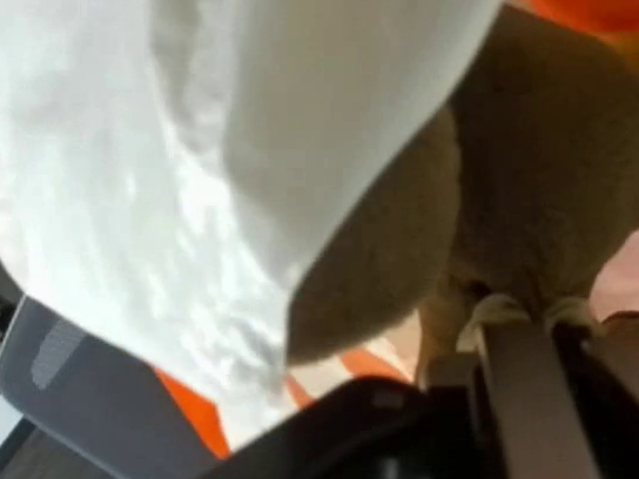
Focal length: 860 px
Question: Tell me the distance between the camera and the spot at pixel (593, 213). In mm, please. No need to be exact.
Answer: About 143 mm

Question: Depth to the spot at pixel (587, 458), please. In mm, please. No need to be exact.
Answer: About 97 mm

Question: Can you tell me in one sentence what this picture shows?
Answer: A blurry close-up shows a shiny white sheet or bag in front of something brown, soft and fuzzy, with orange and white patches, a dark grey object at the lower left, and dark gripper parts along the bottom.

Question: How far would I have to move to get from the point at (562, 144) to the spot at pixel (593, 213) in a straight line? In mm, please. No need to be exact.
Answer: About 13 mm

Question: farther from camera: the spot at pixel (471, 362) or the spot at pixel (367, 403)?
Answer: The spot at pixel (471, 362)

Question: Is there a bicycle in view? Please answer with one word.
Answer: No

